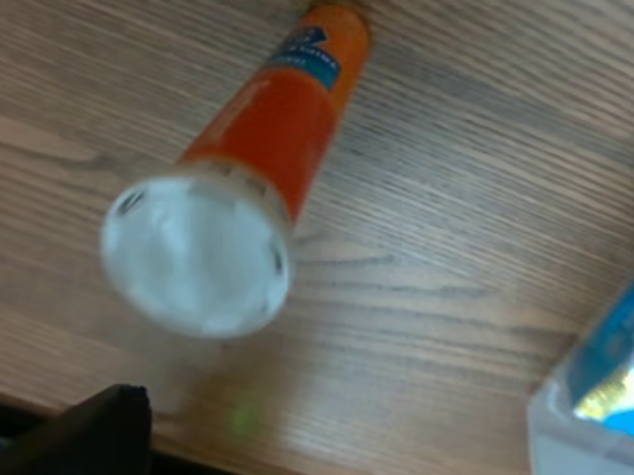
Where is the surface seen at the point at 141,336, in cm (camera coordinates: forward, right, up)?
(32.8, -9.1, -5.2)

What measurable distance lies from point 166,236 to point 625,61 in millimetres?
174

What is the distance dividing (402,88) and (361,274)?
9.3cm

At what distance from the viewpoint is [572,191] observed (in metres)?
0.227

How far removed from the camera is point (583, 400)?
252mm

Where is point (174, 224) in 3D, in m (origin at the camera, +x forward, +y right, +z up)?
(0.103, -0.024, 0.002)

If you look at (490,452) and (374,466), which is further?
(374,466)

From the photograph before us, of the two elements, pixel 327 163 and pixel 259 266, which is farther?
pixel 327 163

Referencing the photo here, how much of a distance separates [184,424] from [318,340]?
11.6cm

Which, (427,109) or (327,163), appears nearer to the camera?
(427,109)

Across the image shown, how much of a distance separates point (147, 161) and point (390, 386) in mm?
168

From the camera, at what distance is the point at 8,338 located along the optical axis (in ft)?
1.147

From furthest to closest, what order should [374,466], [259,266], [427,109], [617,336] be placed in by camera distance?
[374,466] → [617,336] → [427,109] → [259,266]

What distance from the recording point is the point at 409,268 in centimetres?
26.6

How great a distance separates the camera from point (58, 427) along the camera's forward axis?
82 mm

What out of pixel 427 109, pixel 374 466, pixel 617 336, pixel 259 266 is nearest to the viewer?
pixel 259 266

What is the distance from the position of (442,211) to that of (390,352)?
0.296 ft

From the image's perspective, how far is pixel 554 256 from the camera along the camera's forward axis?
0.807 ft

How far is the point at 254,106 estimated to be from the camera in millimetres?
133

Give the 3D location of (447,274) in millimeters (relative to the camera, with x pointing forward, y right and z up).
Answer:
(263, 60, -17)

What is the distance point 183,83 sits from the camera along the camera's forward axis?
0.238m

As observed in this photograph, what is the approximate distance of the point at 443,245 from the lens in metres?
0.255

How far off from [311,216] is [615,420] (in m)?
0.164
